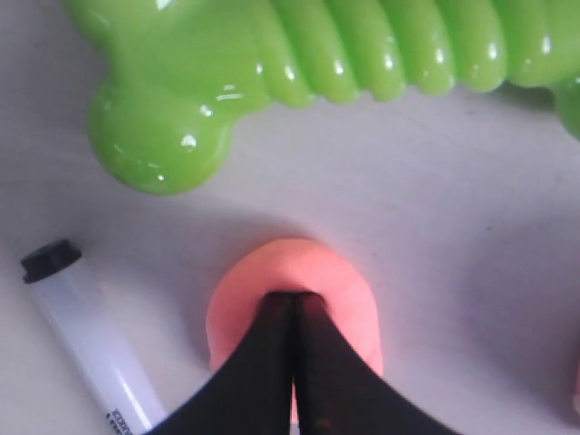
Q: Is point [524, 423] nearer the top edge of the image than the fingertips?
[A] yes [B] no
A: [B] no
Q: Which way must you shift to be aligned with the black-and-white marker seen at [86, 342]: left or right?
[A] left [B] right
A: [A] left
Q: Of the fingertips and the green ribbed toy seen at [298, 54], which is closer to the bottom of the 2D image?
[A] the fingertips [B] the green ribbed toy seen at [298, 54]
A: [A] the fingertips
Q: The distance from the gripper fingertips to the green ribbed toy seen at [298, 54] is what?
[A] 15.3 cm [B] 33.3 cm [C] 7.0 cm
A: [C] 7.0 cm
